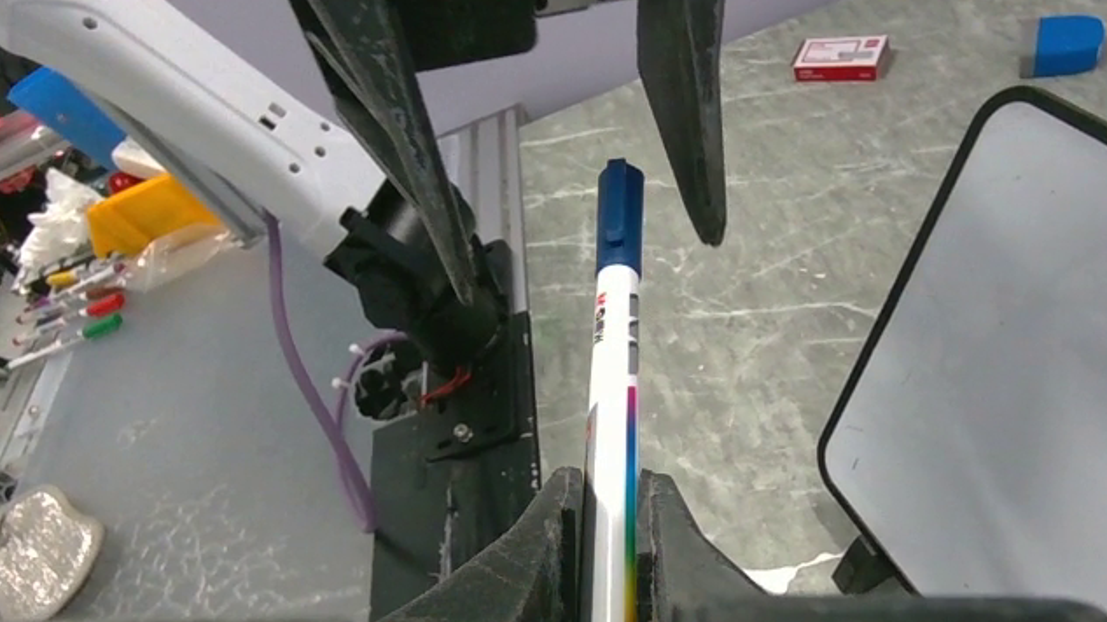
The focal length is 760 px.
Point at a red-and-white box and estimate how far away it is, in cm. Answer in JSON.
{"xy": [835, 60], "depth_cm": 61.2}
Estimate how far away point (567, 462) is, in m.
0.492
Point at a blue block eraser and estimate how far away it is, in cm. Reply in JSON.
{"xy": [1060, 35], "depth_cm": 53.2}
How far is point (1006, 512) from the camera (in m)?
0.300
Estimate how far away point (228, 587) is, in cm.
52.3
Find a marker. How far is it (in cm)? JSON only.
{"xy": [607, 537], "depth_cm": 13.0}
